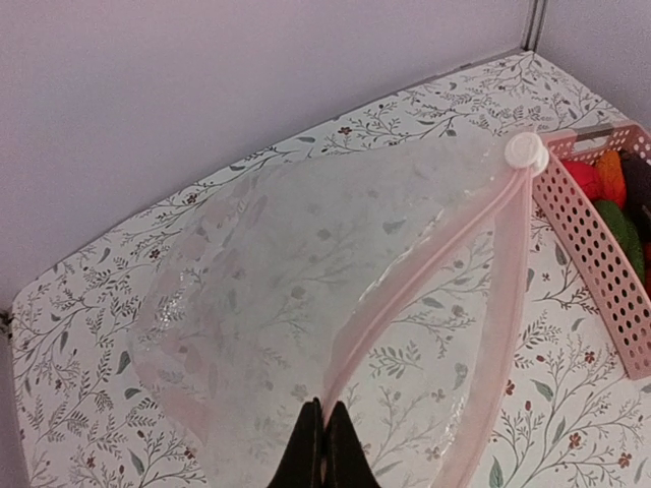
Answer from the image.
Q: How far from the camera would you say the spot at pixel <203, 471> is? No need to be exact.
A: 11 inches
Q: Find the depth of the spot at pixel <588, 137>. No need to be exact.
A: 13 inches
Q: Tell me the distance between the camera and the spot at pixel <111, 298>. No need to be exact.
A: 15 inches
